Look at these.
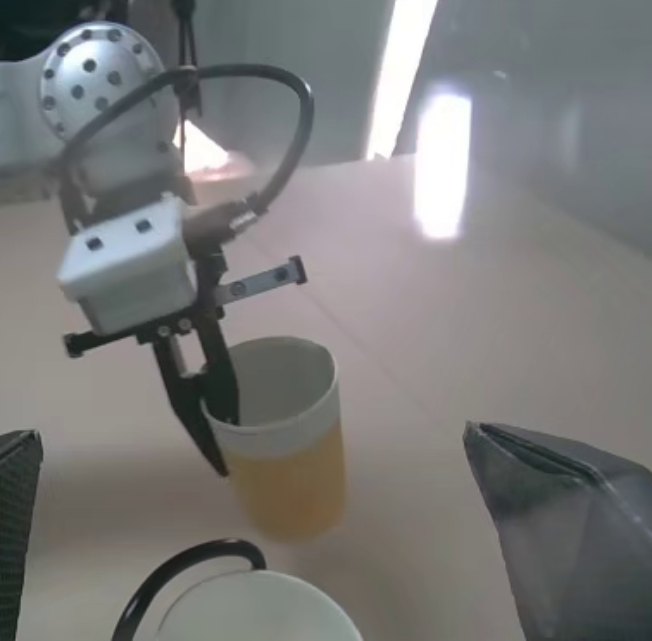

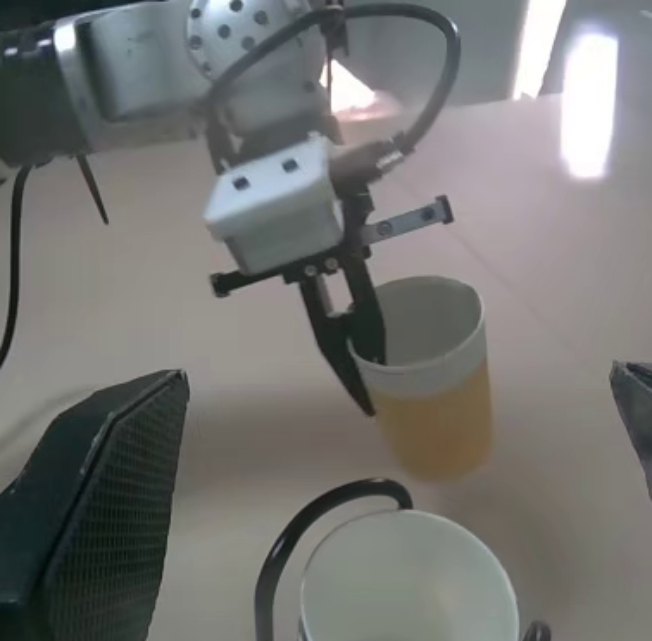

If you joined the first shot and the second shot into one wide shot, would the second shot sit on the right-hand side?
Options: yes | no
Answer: no
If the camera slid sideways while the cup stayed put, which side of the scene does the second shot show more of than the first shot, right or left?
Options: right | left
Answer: left
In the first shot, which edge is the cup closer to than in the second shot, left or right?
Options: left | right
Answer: left
